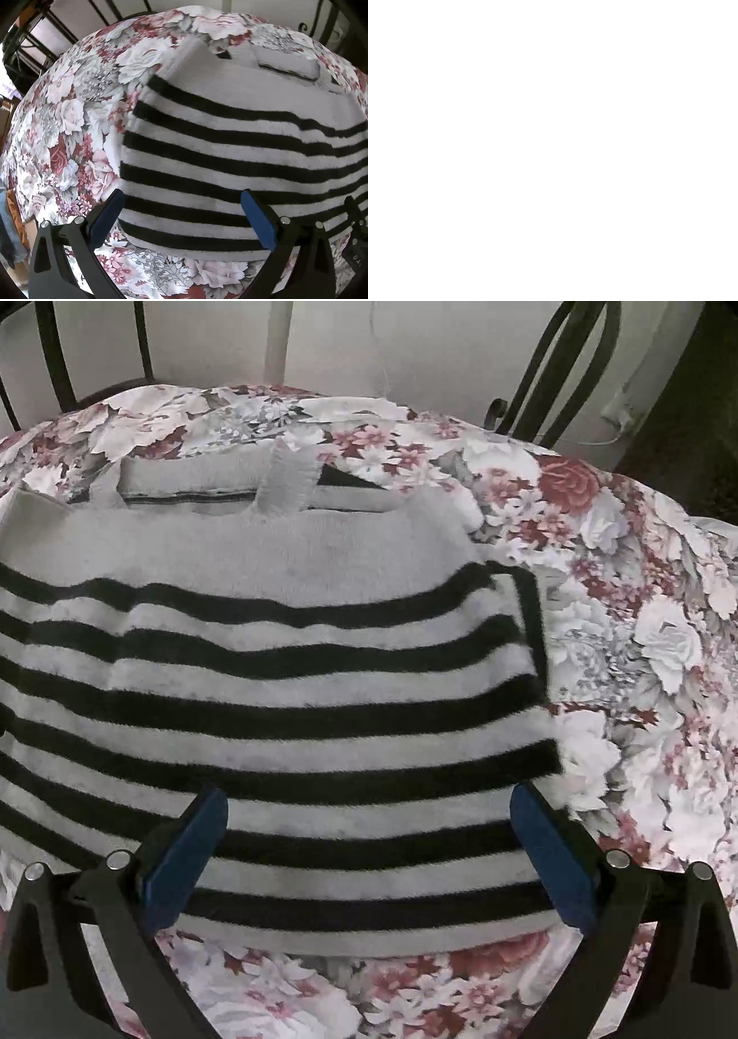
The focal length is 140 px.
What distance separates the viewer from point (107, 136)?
0.522 ft

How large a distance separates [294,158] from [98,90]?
0.289 meters

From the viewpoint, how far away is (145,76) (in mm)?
174

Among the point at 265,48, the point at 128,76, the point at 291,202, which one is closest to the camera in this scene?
the point at 291,202

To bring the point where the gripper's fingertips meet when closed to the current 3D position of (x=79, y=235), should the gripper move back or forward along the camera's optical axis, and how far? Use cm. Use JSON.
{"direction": "back", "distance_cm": 8.1}

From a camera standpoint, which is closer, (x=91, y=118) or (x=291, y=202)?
(x=291, y=202)

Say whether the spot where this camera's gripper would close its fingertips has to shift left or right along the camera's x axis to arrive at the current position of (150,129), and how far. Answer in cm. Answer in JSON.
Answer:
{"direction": "left", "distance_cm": 2.9}

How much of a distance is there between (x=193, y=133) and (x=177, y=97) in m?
0.040

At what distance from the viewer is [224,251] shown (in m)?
0.116

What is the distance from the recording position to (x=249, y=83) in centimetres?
14.2

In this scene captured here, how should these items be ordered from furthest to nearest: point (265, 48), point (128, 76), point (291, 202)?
point (128, 76) → point (265, 48) → point (291, 202)

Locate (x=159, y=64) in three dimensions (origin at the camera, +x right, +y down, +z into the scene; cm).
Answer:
(-3.1, -12.5, 17.3)

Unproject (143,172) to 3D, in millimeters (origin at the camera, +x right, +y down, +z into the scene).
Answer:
(-36, 20, 129)

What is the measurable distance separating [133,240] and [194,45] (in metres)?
0.209

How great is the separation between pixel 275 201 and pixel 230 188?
5.2 cm

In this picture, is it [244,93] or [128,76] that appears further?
[128,76]

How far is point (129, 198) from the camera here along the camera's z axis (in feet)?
0.408

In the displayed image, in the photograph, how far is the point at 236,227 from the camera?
0.123m

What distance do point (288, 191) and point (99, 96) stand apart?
0.959 ft

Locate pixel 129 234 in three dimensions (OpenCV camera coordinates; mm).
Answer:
(-57, 90, 126)

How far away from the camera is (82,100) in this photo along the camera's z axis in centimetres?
18.1

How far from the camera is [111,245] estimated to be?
14.5cm

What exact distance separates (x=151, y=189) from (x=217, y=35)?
0.232 meters

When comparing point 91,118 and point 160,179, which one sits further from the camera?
point 91,118

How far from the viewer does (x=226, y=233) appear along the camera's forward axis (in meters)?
0.123

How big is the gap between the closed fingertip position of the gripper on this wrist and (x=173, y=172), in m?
0.018

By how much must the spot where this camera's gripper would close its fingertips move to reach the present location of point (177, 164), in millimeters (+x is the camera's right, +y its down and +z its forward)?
(-4, -22, 8)
